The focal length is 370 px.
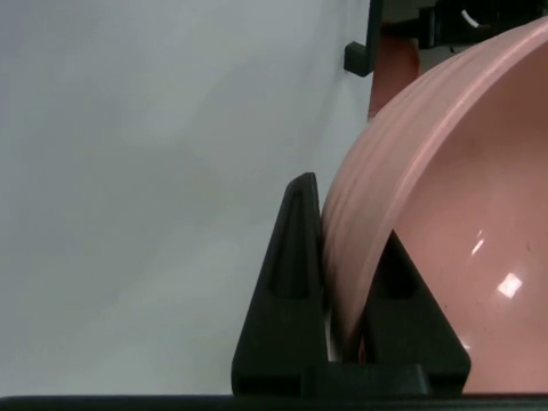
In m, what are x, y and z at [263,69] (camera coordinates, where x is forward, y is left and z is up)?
(0.193, 0.005, 0.069)

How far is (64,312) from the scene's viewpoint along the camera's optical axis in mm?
200

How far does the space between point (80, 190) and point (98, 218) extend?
2.0 cm

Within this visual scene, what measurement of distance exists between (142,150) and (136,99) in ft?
0.080

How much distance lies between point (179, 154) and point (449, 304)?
0.471 feet

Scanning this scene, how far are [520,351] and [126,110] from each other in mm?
194

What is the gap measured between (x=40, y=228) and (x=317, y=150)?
0.179 meters

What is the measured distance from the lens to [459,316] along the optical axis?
155mm

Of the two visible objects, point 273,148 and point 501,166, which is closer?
point 501,166

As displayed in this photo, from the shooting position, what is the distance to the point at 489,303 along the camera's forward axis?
0.157 meters

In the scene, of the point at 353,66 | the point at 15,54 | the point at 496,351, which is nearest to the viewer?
the point at 15,54

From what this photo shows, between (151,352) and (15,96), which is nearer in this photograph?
(15,96)

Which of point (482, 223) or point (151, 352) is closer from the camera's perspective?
point (482, 223)

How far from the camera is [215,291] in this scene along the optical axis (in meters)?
0.295

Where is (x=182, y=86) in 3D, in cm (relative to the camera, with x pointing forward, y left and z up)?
(16.7, 3.9, 5.2)

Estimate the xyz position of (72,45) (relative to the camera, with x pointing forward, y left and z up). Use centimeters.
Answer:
(12.9, 6.6, 5.3)

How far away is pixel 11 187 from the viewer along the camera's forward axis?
0.144m

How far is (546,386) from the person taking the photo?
143mm

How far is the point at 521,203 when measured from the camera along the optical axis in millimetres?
151

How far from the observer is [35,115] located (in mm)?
135

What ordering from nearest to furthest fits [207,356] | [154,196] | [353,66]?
[154,196] → [353,66] → [207,356]

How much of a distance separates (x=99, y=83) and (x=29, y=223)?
63 millimetres

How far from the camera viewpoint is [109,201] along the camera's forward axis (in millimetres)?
177
